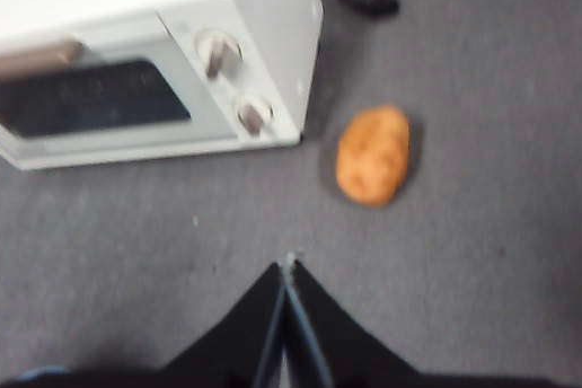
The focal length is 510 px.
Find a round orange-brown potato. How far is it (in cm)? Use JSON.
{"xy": [372, 159], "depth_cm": 43.2}
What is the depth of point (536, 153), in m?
0.45
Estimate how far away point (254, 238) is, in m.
0.48
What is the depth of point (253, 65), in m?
0.43
